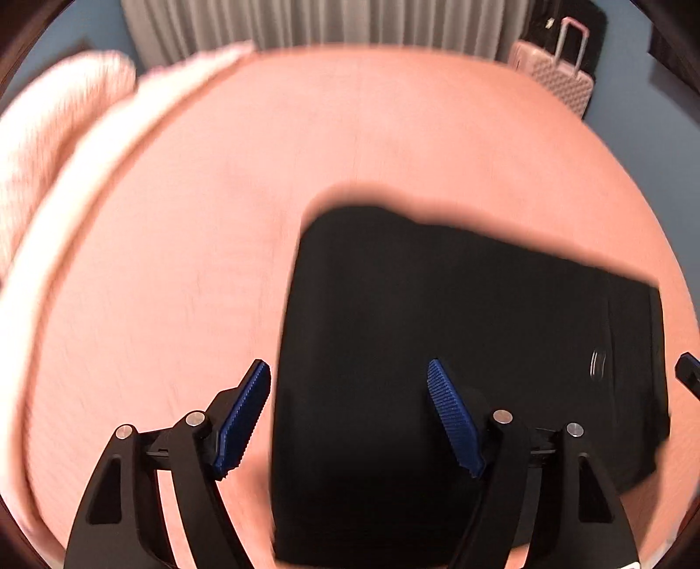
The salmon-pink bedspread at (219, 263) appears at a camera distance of 22.8 cm.
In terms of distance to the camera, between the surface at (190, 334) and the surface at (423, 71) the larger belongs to the surface at (423, 71).
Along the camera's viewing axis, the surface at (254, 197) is 26.9 cm out.
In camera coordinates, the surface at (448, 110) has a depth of 37.4 cm.
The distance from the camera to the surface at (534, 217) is 25.3 cm.
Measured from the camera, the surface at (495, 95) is 44.8 cm away.
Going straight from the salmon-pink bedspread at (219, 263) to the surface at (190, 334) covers 7.1 cm.
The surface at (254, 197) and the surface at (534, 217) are 32.2 cm apart.
